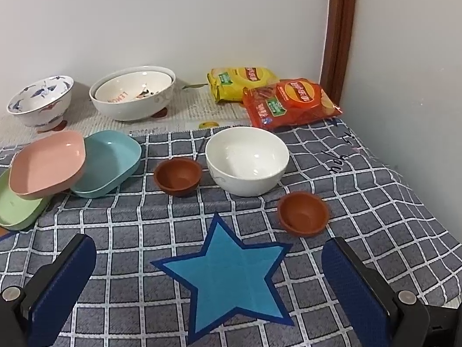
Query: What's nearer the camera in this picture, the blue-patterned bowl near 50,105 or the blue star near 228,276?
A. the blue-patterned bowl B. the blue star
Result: B.
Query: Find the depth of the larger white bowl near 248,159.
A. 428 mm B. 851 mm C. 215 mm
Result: A.
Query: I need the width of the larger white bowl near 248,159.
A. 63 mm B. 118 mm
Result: B.
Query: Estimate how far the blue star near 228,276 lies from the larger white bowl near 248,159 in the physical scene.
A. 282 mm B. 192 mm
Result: B.
